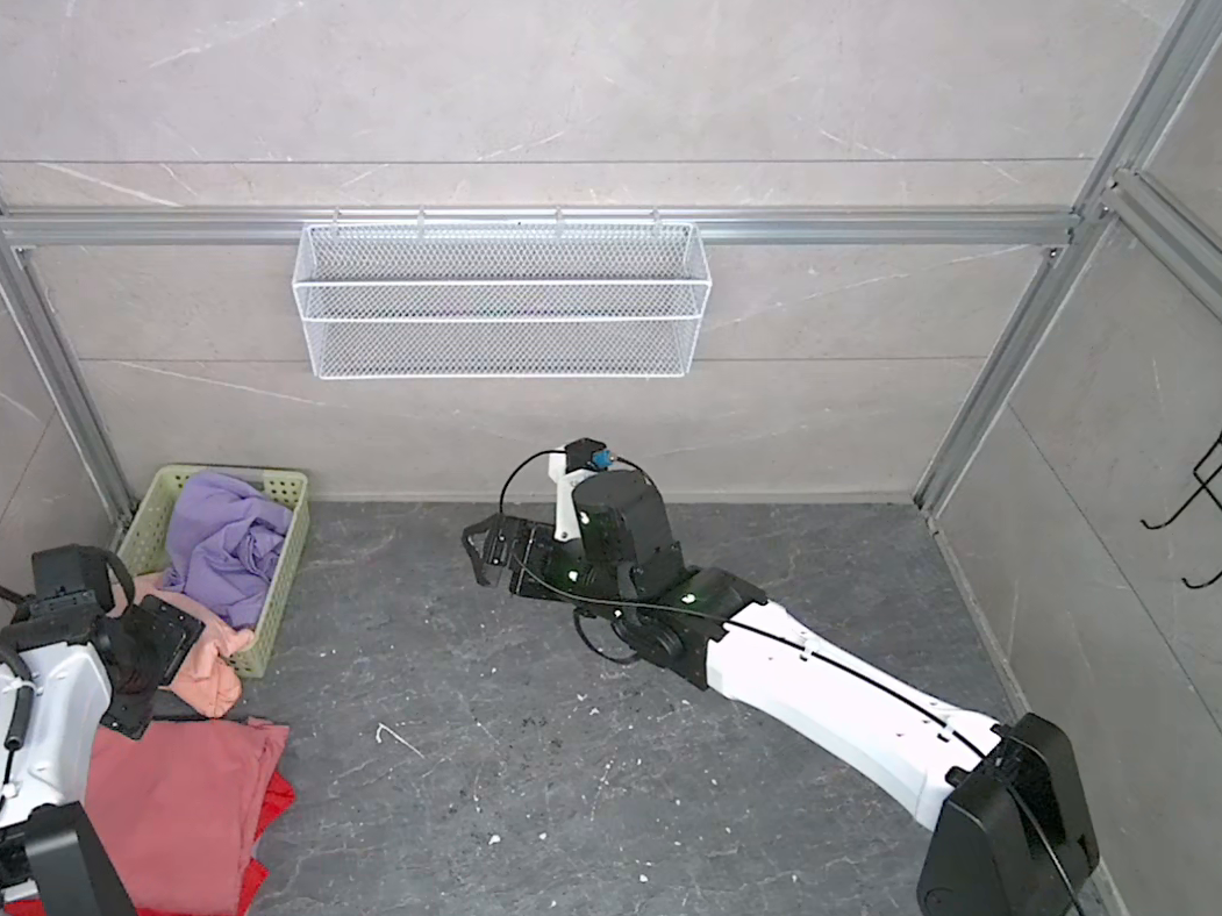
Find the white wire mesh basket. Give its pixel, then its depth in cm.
(378, 310), 95.3 cm
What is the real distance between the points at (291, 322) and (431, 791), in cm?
52.8
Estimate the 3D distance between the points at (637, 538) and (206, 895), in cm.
54.7
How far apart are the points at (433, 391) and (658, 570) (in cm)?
56.5
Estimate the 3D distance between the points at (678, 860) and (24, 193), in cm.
100.4
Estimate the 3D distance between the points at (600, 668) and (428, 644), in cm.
21.8
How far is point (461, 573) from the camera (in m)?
1.147
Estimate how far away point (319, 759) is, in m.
0.973
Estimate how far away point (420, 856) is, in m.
0.902
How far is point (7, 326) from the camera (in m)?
0.992
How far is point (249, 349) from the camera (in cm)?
106.8
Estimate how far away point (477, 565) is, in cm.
76.0
